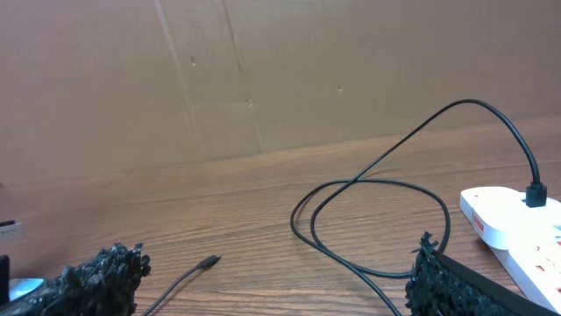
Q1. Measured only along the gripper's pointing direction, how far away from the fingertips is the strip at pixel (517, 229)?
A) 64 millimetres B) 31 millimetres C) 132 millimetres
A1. C

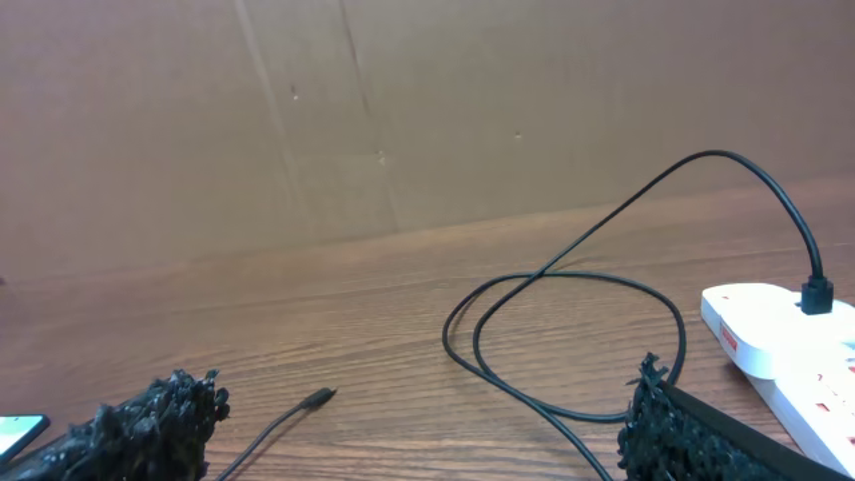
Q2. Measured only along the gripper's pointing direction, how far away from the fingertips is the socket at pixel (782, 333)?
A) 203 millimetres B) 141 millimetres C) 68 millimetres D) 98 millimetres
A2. B

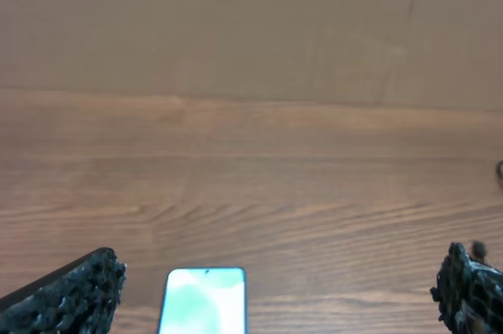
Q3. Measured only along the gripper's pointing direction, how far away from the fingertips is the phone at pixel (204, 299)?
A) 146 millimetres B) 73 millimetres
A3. A

